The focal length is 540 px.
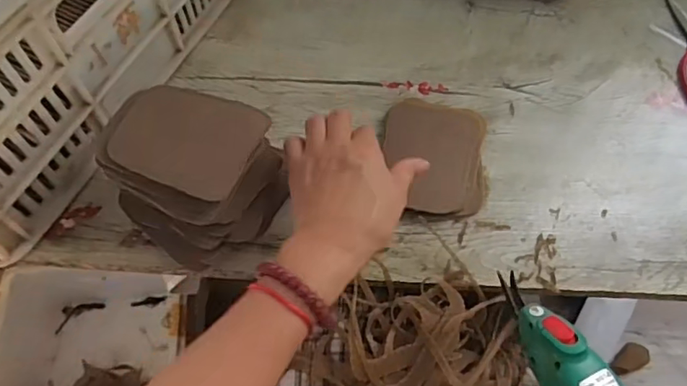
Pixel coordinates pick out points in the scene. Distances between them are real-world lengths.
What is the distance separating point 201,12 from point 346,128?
0.287 metres

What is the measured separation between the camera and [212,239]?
1.491ft

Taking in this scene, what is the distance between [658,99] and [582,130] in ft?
0.358

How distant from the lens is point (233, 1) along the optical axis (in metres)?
0.653

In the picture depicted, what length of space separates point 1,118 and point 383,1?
1.362ft

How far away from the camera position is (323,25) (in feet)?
2.063

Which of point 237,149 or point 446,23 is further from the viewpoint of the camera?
point 446,23

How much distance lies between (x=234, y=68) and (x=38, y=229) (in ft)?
0.796

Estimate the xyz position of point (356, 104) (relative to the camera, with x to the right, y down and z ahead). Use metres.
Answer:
(0.015, -0.095, 0.573)

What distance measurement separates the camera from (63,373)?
1000 millimetres

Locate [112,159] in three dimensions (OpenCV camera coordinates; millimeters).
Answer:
(-179, -28, 449)

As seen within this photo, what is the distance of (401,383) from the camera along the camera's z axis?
1.469 feet

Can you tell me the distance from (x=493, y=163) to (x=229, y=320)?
30.0 cm

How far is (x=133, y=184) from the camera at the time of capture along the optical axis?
445 mm

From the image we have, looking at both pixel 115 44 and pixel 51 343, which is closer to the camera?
pixel 115 44

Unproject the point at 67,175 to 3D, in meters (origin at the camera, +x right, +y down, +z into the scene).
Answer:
(-0.246, -0.018, 0.522)

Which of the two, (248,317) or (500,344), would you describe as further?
(500,344)

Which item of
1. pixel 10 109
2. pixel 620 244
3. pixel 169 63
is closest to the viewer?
pixel 10 109

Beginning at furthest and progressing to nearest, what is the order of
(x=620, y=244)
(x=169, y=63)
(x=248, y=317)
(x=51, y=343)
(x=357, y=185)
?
(x=51, y=343)
(x=169, y=63)
(x=620, y=244)
(x=357, y=185)
(x=248, y=317)

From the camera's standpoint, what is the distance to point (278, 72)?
0.601m

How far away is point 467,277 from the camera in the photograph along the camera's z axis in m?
0.470

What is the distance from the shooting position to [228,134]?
445 millimetres

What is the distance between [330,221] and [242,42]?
0.326 m
